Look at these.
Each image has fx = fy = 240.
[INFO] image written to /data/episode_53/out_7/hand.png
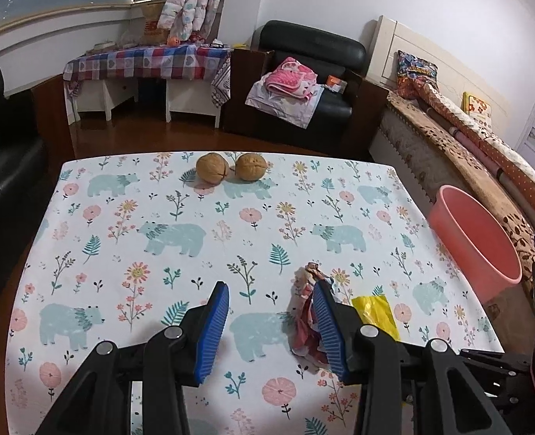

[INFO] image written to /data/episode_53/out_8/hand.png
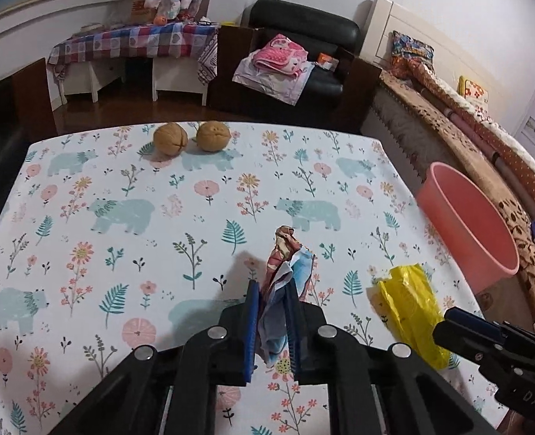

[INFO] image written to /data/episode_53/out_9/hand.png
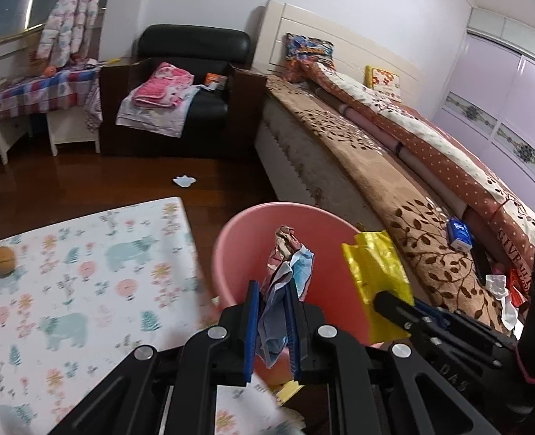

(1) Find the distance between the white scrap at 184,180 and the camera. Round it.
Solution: 46 inches
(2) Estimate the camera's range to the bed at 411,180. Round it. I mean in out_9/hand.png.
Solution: 24 inches
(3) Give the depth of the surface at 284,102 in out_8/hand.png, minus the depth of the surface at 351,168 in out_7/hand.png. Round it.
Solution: 35 inches
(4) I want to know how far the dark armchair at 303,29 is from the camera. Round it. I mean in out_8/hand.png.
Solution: 50 inches
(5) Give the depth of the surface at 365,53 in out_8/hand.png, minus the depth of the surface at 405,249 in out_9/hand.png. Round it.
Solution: 39 inches
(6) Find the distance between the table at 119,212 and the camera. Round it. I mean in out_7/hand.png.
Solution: 8 inches
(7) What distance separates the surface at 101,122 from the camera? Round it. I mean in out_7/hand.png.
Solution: 55 inches
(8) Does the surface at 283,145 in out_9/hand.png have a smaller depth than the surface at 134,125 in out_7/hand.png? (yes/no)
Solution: yes
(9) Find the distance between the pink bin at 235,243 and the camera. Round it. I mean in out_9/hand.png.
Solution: 11 inches
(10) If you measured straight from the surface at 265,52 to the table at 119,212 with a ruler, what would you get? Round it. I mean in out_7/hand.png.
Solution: 49 inches
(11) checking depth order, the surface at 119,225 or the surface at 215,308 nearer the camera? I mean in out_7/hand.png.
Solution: the surface at 215,308
